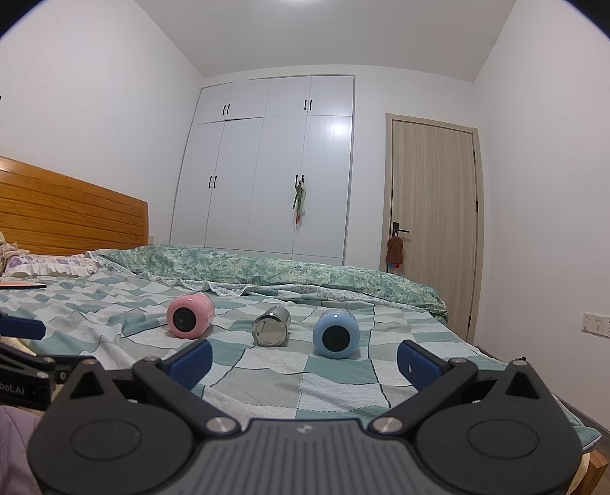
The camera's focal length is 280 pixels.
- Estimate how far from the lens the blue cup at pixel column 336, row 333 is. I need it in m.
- 0.46 meters
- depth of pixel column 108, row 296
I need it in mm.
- 729 millimeters
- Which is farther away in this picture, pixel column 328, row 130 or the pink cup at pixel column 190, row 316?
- pixel column 328, row 130
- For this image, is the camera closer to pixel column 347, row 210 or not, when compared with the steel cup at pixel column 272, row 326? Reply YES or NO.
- NO
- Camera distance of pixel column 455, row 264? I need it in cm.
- 220 centimeters
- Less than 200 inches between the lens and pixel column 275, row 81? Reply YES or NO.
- YES
